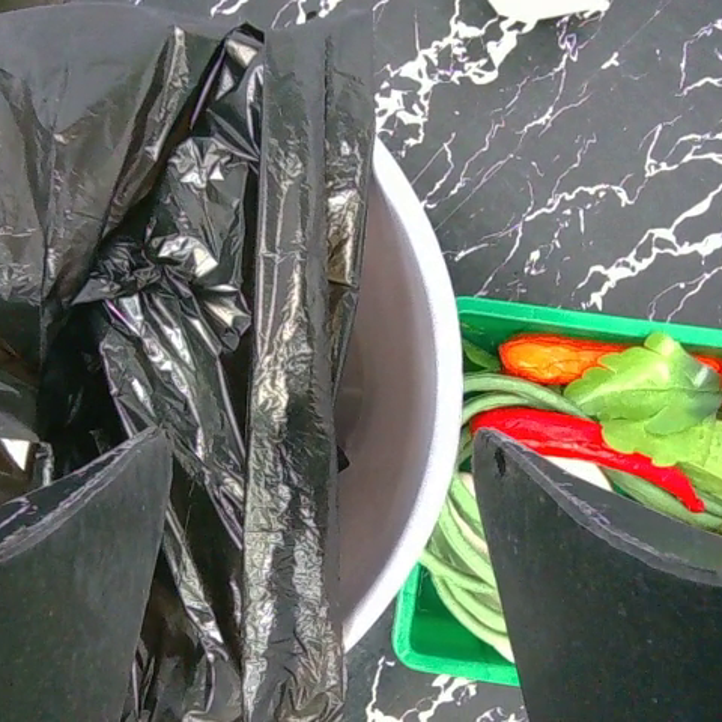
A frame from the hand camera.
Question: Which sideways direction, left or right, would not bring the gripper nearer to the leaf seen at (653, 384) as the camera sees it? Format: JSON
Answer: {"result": "left"}

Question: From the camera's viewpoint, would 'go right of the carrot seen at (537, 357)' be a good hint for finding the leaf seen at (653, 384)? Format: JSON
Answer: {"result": "yes"}

